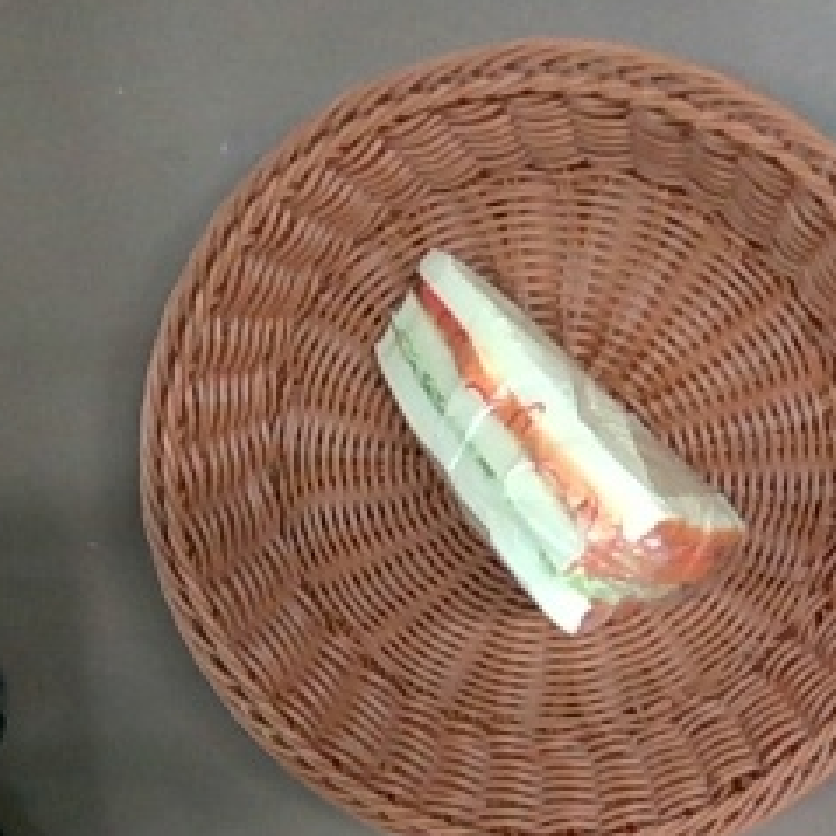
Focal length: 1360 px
If you moved each item into the custom-cut foam slot meant for the other, which would drop in easily, the basket at column 274, row 638 or the sandwich?
Options: the basket | the sandwich
the sandwich
To move the sandwich off the picture by the shortest route, should it be slid right or left?
Options: left | right
right
If the sandwich were tagged 'large' and the basket at column 274, row 638 tagged 'small', would the tags be wrong?
Options: no | yes
yes
